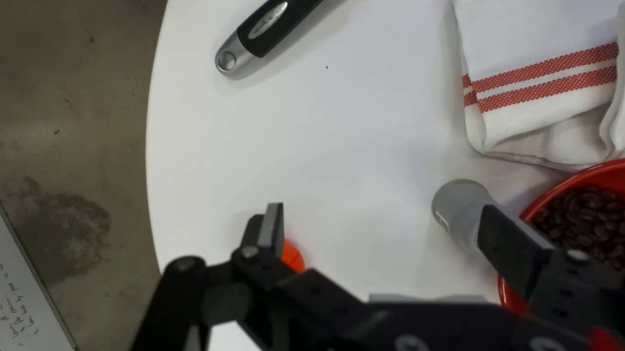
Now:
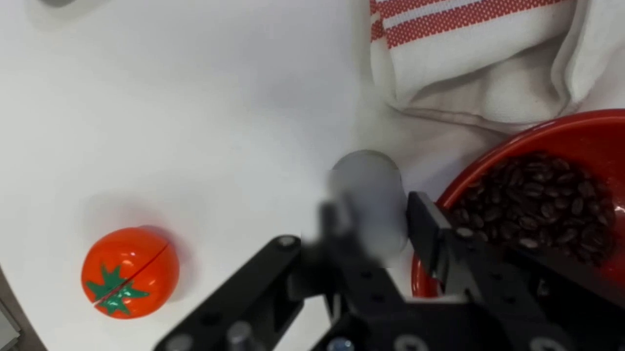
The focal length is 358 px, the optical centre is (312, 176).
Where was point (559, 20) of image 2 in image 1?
[603, 95]
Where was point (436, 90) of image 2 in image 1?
[510, 139]
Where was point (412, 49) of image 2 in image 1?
[498, 113]
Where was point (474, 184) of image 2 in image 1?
[541, 209]
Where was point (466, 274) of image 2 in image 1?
on the gripper
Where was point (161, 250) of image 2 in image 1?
[297, 255]
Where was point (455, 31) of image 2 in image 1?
[529, 102]
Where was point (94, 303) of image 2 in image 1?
hidden
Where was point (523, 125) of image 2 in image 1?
[580, 165]
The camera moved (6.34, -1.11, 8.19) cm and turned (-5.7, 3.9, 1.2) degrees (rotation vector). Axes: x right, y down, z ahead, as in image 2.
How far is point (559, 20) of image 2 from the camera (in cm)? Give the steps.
In image 1: (603, 95)
Lens distortion: small
Corrected for the turn = (603, 95) rotated by (5.7, -3.9, -1.2) degrees = (570, 56)
Shift in y = 56 - 20 = 36 px
Pixels from centre = 56 - 176 = -120 px
Depth = (focal length * move down - pixels from centre * move ahead) / shift = (358 * (-1.11) - (-120) * 8.19) / 36 = (-397.38 - (-982.8)) / 36 = 585.42 / 36 = 16.3 cm
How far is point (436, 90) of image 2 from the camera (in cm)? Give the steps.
In image 1: (510, 139)
Lens distortion: small
Corrected for the turn = (510, 139) rotated by (5.7, -3.9, -1.2) degrees = (481, 101)
Shift in x = 481 - 436 = 45 px
Pixels from centre = 481 - 312 = 169 px
Depth = (focal length * move right - pixels from centre * move ahead) / shift = (358 * 6.34 - 169 * 8.19) / 45 = (2269.72 - 1384.11) / 45 = 885.61 / 45 = 19.7 cm
